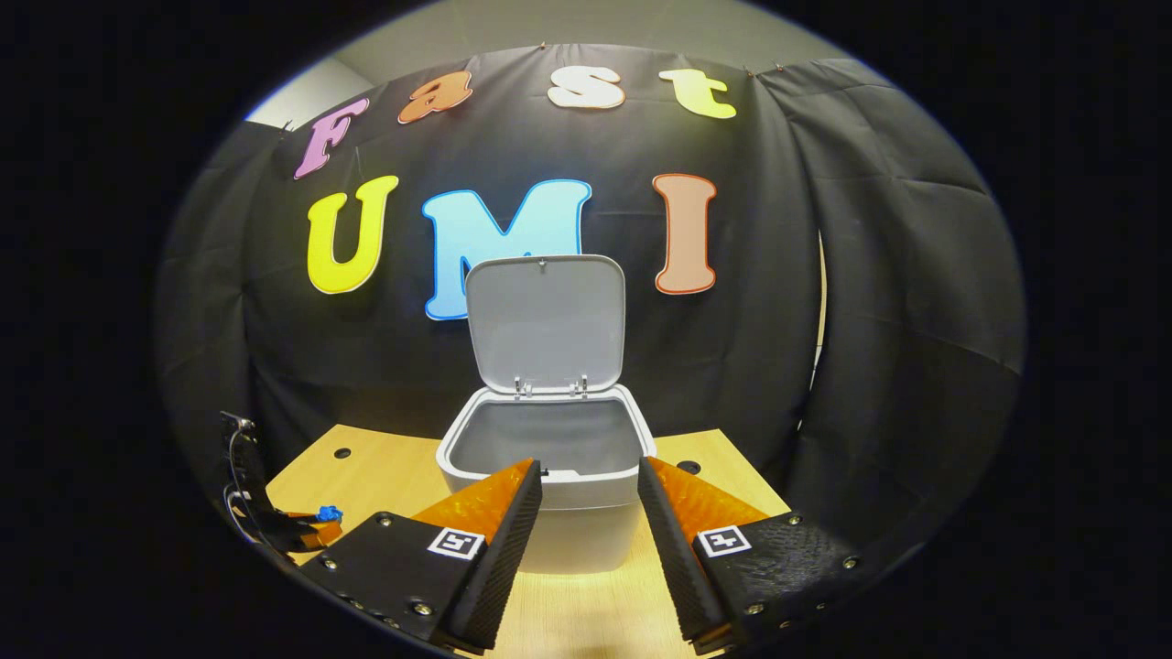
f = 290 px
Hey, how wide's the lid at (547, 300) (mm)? About 194 mm, judging by the image.
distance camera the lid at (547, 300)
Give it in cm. Roughly 34 cm.
